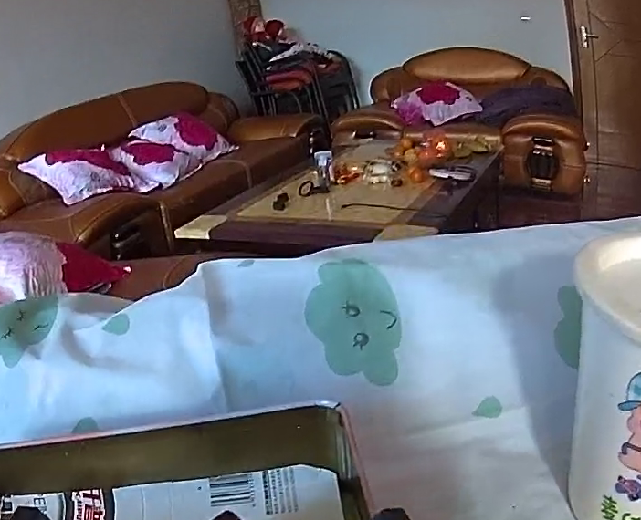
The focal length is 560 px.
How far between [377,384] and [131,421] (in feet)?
0.37

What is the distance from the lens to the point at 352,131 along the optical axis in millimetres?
3506

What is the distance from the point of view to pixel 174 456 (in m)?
0.20

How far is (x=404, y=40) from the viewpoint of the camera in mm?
4036

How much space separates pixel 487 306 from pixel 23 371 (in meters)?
0.23

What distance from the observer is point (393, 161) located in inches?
82.58

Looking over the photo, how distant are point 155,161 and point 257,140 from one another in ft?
3.10

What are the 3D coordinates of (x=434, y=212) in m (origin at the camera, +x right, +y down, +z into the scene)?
(0.326, -0.143, 1.586)

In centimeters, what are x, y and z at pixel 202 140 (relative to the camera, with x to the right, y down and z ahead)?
(-62.9, -67.9, 302.8)

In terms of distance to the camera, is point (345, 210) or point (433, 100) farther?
point (433, 100)

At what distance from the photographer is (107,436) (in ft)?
0.63

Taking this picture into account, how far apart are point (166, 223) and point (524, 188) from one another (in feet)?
6.59

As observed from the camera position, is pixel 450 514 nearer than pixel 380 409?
Yes

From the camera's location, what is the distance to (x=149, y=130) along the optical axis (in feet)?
9.55

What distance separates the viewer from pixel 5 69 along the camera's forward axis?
2.52m

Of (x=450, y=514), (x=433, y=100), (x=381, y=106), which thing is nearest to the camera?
(x=450, y=514)

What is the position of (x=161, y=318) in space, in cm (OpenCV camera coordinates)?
(-7.6, 2.8, 26.2)

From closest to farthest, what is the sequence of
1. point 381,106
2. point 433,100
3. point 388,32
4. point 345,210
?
point 345,210
point 433,100
point 381,106
point 388,32

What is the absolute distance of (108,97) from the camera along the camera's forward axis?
9.756ft

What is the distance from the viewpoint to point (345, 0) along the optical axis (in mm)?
4059

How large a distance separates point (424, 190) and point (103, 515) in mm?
1669

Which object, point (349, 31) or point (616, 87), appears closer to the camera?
point (616, 87)

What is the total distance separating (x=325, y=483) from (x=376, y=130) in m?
3.36
